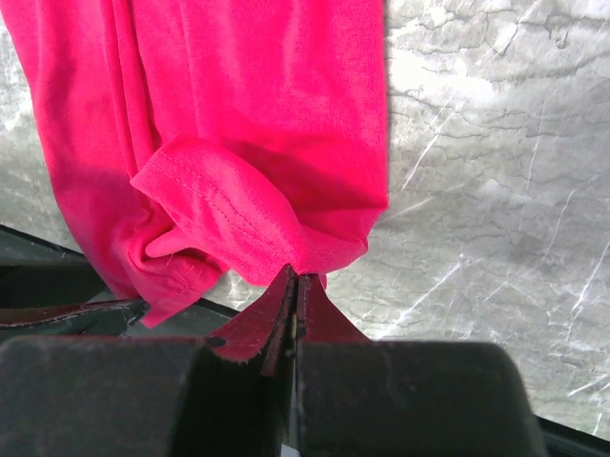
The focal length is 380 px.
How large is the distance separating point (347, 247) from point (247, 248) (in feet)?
0.165

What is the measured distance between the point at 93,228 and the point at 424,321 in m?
0.226

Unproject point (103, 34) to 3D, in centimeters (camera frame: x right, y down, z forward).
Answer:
(-11.2, -10.3, 19.8)

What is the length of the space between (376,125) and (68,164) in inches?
8.02

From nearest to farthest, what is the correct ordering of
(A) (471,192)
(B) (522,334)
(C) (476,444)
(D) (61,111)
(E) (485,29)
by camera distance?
(C) (476,444)
(E) (485,29)
(A) (471,192)
(B) (522,334)
(D) (61,111)

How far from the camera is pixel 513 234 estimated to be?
0.599ft

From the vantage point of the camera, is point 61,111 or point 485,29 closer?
point 485,29

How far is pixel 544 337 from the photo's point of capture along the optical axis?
200mm

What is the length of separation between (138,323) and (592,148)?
31.1cm

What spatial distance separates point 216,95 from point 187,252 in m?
0.106

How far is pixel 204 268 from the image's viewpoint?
0.247 meters

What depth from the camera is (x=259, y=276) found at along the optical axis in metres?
0.196

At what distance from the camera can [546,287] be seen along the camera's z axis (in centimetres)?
18.8

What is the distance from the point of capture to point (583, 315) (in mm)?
188

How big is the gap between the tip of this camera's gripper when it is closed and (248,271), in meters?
0.058

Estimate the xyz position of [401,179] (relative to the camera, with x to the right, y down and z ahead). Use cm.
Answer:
(4.5, -2.4, 18.9)

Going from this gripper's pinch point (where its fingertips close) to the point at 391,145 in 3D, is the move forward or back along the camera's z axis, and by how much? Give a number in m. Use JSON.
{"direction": "forward", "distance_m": 0.034}

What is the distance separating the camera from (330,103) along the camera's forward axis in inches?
7.10

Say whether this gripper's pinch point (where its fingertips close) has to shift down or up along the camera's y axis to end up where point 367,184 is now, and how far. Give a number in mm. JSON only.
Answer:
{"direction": "up", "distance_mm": 40}

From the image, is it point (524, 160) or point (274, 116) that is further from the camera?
point (274, 116)

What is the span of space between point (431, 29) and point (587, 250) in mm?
125

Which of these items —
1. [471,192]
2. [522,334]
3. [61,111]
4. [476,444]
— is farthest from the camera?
[61,111]

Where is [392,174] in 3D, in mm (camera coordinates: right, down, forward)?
(40, -26, 189)

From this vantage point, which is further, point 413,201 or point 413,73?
point 413,201

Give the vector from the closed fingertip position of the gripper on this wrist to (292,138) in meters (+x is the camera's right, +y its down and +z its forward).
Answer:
(-0.005, -0.064, 0.045)

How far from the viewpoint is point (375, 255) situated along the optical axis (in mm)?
212

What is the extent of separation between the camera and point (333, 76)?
0.175 m
